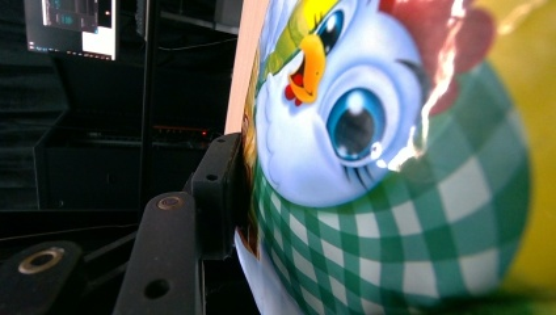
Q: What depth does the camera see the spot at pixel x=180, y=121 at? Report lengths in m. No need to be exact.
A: 1.9 metres.
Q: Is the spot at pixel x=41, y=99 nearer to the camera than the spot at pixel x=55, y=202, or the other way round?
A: The spot at pixel x=55, y=202.
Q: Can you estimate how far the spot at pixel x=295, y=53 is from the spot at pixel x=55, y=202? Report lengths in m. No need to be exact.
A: 1.8 metres.
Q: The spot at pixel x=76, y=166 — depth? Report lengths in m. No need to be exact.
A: 1.4 metres.
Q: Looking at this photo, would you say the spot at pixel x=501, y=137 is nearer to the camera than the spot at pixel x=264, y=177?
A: Yes.
